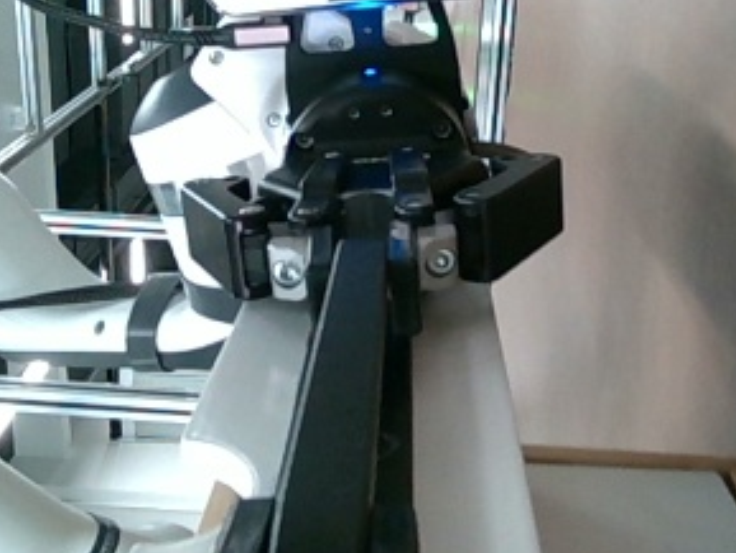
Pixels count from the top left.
Of the bar at <332, 431> and the spot at <217, 182>, which is a longer way from the camera? Tell me briefly.
It would be the spot at <217, 182>.
I want to know how far the spot at <250, 317> is from the camera. (in cm) Tell me briefly.
I'd estimate 27.7 cm.
Find the distance between the spot at <294, 482> and the camera. (in cm) Tell me briefly.
Estimated at 15.4 cm.
For this image, determine the depth of the spot at <467, 370>. (in cm) Tell me briefly.
The camera is 25.3 cm from the spot at <467, 370>.
what's the gap in depth from the spot at <250, 480> to the spot at <365, 87>
(in cm) Tell me briefly.
The spot at <365, 87> is 11.8 cm farther back.
How far is the spot at <383, 103> from where the picture was taken, in cm? Tell me briefly.
Close to 32.4 cm.
For the log: distance between the spot at <365, 87> and the bar at <332, 431>, in cm? Tell me briefly.
Around 18.3 cm, point to point.
